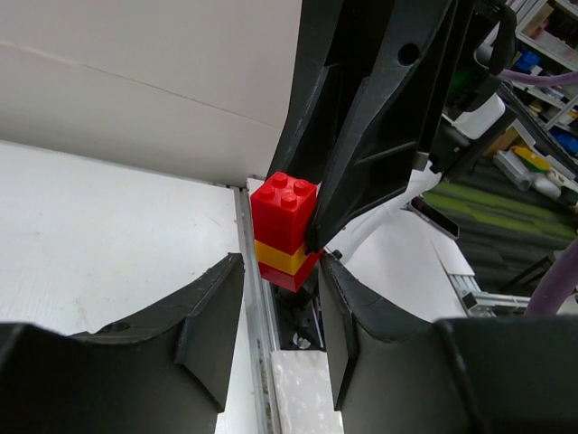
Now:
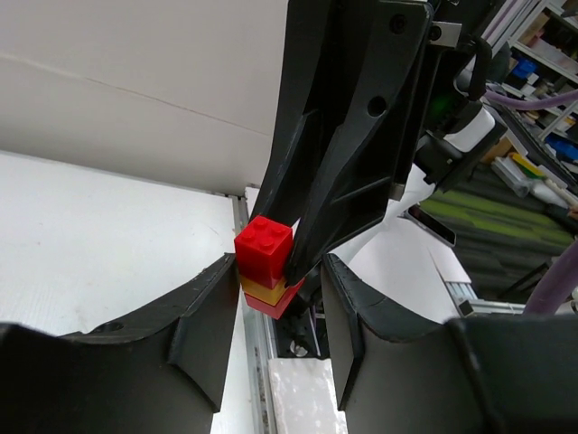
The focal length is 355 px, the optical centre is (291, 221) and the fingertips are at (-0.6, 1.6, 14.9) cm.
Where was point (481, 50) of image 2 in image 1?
[506, 16]
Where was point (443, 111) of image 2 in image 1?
[461, 86]
